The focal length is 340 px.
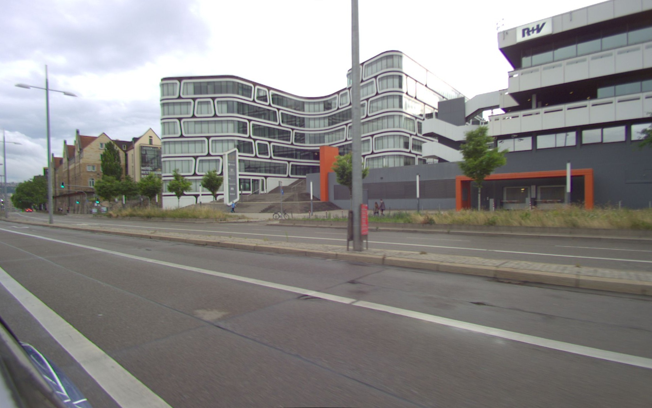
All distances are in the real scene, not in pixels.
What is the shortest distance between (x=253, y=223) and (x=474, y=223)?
62.0ft

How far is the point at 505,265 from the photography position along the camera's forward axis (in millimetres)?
6840

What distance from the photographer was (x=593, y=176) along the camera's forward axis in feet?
92.8

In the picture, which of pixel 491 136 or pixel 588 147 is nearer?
pixel 491 136

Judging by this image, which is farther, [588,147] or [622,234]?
[588,147]

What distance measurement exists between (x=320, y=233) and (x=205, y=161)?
166ft

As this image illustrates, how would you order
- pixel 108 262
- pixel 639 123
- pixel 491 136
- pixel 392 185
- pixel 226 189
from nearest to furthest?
pixel 108 262 → pixel 491 136 → pixel 639 123 → pixel 392 185 → pixel 226 189

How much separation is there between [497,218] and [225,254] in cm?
1435

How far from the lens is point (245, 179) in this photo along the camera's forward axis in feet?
213

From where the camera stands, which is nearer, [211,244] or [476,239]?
[211,244]

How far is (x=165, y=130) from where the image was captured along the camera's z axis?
63961 millimetres

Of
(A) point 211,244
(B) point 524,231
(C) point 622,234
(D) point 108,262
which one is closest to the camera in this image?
(D) point 108,262

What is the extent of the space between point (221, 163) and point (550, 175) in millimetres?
51354

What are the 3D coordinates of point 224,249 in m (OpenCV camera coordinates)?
(-3.32, 1.55, 11.68)

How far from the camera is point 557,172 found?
29.8 meters

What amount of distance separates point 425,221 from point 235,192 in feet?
130

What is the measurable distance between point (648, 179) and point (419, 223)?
24.1m

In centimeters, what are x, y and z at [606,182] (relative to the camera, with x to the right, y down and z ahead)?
(2602, -185, 3088)

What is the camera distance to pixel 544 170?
3042 cm

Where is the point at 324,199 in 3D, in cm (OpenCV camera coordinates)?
(56, -58, 5144)

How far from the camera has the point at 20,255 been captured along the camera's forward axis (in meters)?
10.9

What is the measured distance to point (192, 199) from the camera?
63535 mm

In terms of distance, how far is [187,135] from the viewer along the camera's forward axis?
208ft
